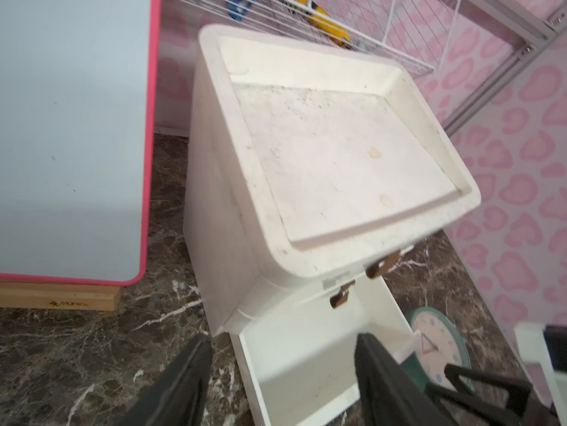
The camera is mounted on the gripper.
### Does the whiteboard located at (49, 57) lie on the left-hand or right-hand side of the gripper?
left

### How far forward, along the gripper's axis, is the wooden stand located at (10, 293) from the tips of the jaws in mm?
110 mm

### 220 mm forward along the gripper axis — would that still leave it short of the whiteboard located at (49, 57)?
no

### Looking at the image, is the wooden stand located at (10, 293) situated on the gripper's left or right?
left

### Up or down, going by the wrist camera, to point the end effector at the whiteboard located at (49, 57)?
up

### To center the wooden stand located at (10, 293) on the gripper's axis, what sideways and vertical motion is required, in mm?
left: 262 mm, down: 86 mm

